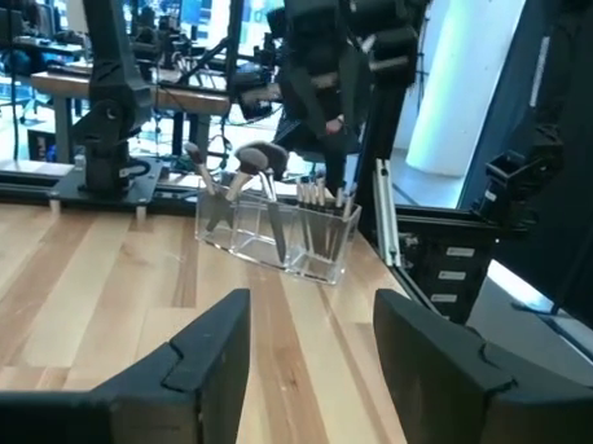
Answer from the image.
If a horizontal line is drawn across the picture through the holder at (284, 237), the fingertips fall below it.
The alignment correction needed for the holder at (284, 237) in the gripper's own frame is 0.4 centimeters left and 10.9 centimeters down.
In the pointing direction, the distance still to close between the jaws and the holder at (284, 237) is 35.5 centimeters.
